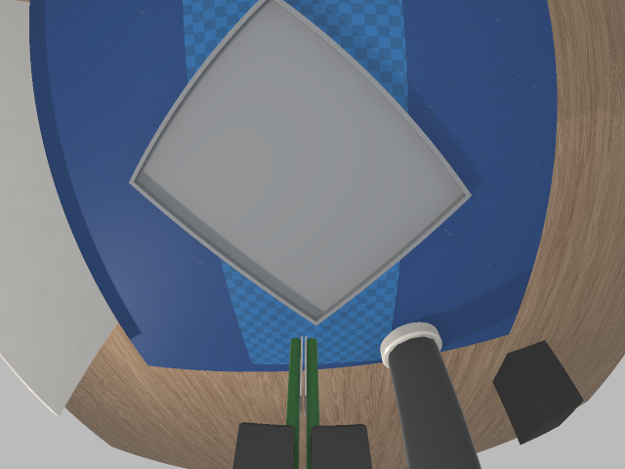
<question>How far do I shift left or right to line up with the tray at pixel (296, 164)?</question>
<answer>Left 0.010 metres.</answer>
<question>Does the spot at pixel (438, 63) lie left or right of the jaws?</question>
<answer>Right.</answer>
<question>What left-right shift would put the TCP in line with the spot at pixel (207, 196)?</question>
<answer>Left 0.102 metres.</answer>
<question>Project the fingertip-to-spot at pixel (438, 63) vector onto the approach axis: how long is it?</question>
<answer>0.198 metres.</answer>
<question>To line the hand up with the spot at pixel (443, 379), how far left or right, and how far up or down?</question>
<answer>Right 0.158 metres, then down 0.199 metres.</answer>
